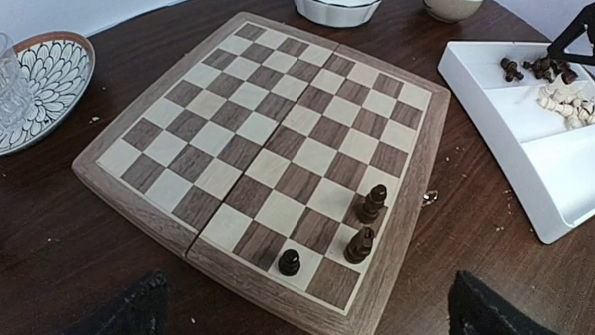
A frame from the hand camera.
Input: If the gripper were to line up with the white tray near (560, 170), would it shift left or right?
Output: right
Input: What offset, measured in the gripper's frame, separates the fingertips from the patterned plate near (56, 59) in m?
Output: left by 0.336m, up by 0.013m, forward by 0.292m
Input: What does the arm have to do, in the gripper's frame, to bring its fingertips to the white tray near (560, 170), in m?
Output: right by 0.304m, down by 0.103m, forward by 0.212m
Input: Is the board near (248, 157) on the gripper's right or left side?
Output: left
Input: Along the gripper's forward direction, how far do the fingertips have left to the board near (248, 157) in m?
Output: 0.178m
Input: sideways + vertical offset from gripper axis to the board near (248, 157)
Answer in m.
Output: left by 0.052m, down by 0.057m
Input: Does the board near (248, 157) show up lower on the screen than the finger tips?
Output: no
